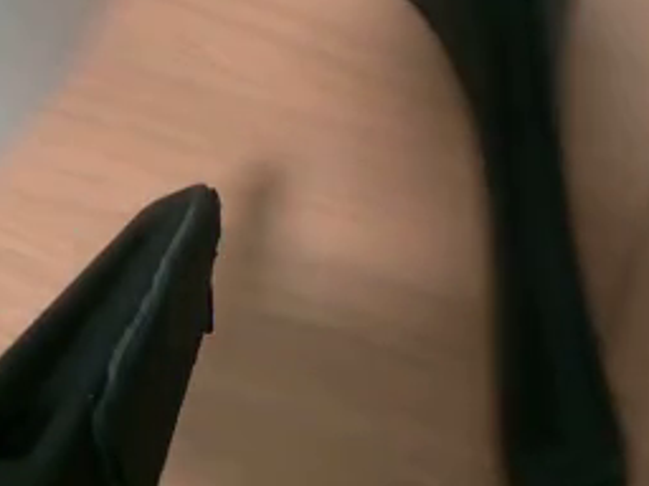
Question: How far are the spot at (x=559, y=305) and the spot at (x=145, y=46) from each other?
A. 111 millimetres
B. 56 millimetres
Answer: A

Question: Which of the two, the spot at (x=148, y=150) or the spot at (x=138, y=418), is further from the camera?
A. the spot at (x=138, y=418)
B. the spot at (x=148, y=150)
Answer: B

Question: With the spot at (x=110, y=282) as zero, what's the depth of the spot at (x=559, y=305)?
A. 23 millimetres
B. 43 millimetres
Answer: B

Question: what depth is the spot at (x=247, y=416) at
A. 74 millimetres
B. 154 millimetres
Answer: B

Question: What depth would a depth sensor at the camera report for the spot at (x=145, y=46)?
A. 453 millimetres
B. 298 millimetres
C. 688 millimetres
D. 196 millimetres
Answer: D

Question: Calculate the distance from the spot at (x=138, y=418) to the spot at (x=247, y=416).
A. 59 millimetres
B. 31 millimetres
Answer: A

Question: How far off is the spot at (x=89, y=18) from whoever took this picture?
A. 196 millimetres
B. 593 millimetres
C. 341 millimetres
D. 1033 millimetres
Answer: A

